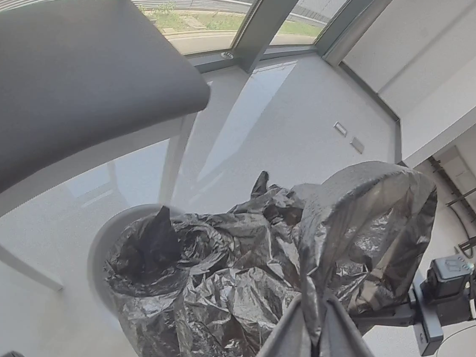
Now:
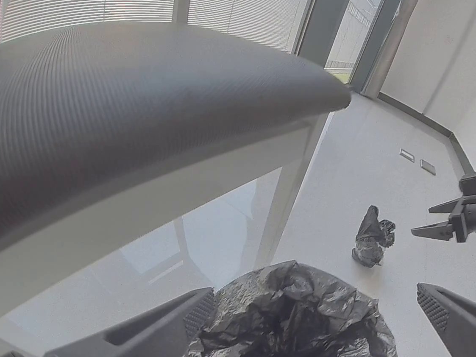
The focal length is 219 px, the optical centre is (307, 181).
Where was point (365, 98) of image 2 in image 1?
[326, 64]
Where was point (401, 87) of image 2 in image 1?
[365, 62]
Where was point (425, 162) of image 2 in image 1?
[357, 139]
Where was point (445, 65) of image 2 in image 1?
[412, 55]
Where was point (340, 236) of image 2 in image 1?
[245, 190]
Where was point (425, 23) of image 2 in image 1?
[406, 10]
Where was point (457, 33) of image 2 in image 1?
[435, 28]
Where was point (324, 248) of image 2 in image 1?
[227, 197]
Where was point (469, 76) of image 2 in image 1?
[432, 71]
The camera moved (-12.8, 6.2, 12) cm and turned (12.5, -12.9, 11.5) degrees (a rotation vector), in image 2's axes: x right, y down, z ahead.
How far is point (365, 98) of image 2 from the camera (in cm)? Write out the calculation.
Same point in image 1: (326, 64)
Lens distortion: too large to triangulate
Estimated depth ~ 236.0 cm
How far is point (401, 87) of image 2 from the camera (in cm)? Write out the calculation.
Same point in image 1: (365, 62)
Lens distortion: too large to triangulate
Estimated depth ~ 245.0 cm
